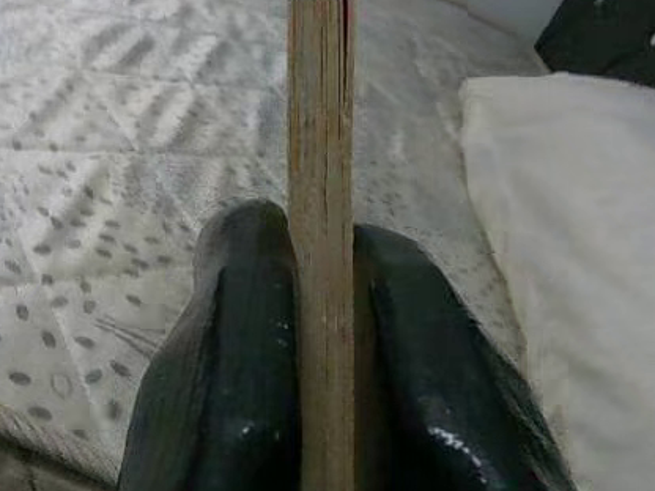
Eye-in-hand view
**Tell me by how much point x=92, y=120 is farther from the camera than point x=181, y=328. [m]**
0.340

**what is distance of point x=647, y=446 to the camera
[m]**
0.318

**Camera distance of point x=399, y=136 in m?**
0.662

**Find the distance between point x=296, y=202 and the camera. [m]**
0.080

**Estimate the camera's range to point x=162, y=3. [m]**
0.623

